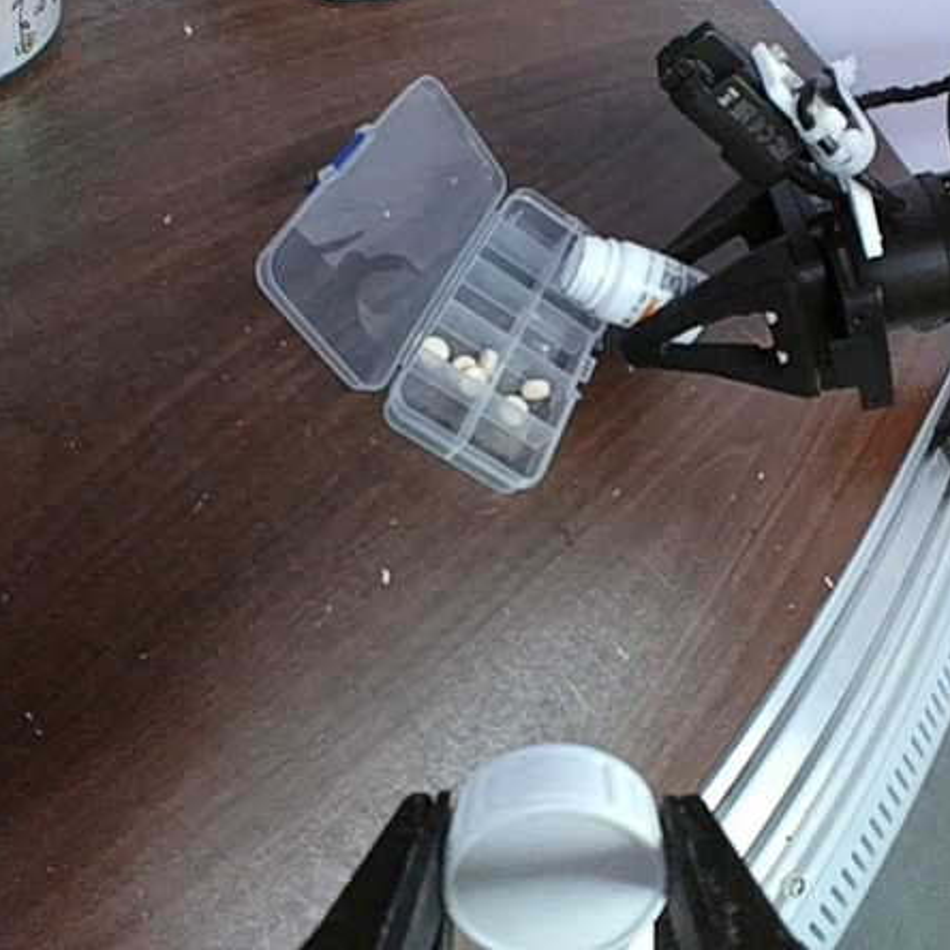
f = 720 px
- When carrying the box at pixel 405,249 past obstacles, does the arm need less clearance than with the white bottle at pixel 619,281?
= no
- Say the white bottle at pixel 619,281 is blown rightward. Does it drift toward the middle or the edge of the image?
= the edge
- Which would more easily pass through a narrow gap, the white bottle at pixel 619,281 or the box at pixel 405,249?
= the white bottle
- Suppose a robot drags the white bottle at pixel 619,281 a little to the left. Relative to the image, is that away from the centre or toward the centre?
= toward the centre
